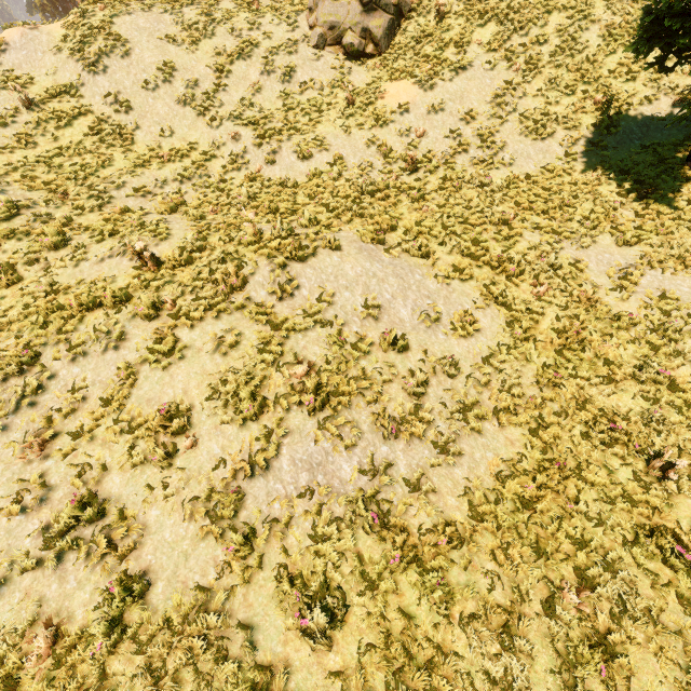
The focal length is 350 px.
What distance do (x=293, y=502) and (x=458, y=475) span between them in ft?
10.2

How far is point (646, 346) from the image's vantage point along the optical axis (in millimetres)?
8383

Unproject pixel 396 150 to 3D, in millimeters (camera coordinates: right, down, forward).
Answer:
(1967, -7474, 13250)

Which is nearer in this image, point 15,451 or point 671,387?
point 15,451

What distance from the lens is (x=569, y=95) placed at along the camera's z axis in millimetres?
13609

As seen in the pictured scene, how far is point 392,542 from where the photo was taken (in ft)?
18.4

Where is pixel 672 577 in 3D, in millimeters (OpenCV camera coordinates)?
(5299, 3757, 5605)

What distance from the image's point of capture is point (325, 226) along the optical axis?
10.3m

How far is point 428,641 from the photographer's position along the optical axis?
15.6 feet

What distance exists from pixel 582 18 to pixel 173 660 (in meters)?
23.3

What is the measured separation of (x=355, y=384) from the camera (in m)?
7.05

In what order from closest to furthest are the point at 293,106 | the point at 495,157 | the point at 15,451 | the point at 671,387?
the point at 15,451
the point at 671,387
the point at 495,157
the point at 293,106

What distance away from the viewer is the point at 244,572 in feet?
17.0

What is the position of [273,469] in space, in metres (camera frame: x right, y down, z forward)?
(-1.25, 2.16, 6.03)

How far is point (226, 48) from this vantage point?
14.8 metres

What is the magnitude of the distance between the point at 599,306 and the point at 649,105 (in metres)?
9.96

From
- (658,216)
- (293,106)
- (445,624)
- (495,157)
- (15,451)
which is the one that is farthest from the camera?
(293,106)

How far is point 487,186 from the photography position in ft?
40.0

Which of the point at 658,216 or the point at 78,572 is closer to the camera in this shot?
the point at 78,572

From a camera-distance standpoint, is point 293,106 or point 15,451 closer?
point 15,451

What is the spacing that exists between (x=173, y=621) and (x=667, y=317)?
12.0 metres

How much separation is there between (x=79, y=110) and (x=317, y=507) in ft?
55.7

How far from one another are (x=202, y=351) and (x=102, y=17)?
56.1 ft
